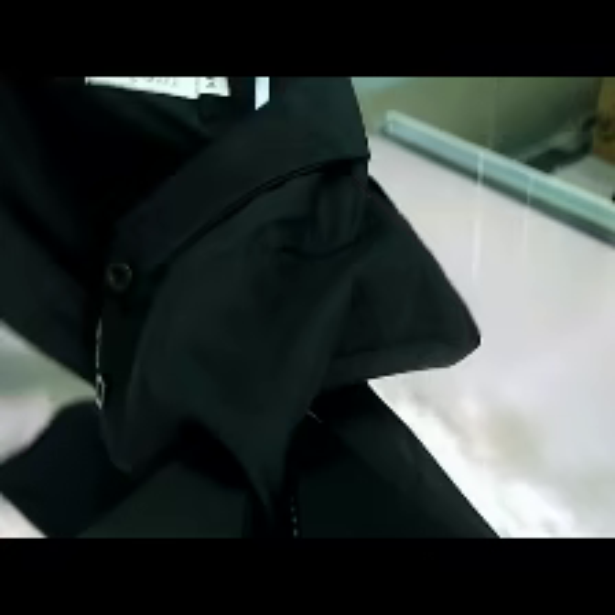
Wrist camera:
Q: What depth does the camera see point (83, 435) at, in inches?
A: 25.4 inches
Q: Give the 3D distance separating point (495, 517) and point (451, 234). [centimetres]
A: 47.5 centimetres
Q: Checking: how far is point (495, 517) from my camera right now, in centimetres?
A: 54.1 centimetres
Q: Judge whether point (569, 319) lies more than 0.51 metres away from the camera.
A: yes
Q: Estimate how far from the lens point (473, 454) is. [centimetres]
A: 59.5 centimetres
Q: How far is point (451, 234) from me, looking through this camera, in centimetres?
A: 90.0 centimetres
